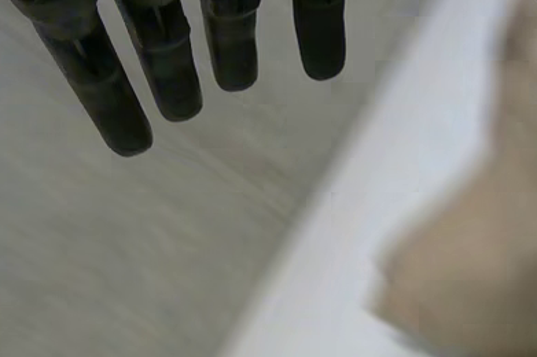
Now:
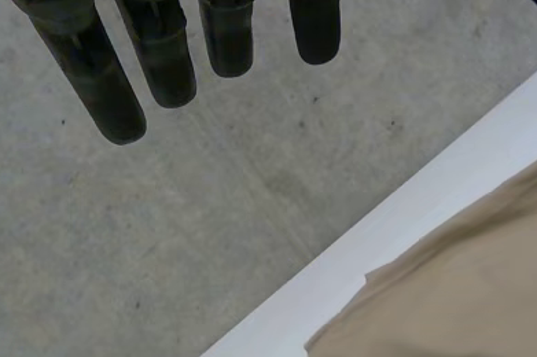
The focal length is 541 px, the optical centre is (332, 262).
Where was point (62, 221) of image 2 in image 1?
[81, 266]
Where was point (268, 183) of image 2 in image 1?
[242, 171]
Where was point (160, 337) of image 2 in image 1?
[197, 332]
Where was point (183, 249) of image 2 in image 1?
[190, 253]
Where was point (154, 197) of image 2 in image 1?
[150, 217]
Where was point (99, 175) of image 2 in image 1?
[97, 215]
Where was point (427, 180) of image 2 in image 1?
[379, 123]
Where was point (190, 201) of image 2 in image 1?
[181, 210]
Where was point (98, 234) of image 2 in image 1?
[115, 265]
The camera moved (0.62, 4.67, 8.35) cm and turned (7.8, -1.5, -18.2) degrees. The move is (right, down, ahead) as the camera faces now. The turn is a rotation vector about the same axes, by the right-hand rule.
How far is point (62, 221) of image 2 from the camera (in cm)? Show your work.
Same point in image 1: (81, 266)
Lens distortion: small
Corrected for the turn = (81, 266) rotated by (-7.8, 1.5, 18.2) degrees = (97, 262)
Parallax in y = 262 − 221 = 41 px
Pixels from centre = 262 − 262 = 0 px
Depth = (focal length × move down − pixels from centre × move ahead) ÷ parallax = (541 × 4.67 − 0 × 8.35) ÷ 41 = (2526.47 − 0) ÷ 41 = 2526.47 ÷ 41 = 61.6 cm
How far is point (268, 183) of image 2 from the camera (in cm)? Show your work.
Same point in image 1: (242, 171)
Lens distortion: small
Corrected for the turn = (242, 171) rotated by (-7.8, 1.5, 18.2) degrees = (278, 224)
Parallax in y = 224 − 183 = 41 px
Pixels from centre = 224 − 262 = -38 px
Depth = (focal length × move down − pixels from centre × move ahead) ÷ parallax = (541 × 4.67 − (-38) × 8.35) ÷ 41 = (2526.47 − (-317.3)) ÷ 41 = 2843.77 ÷ 41 = 69.4 cm
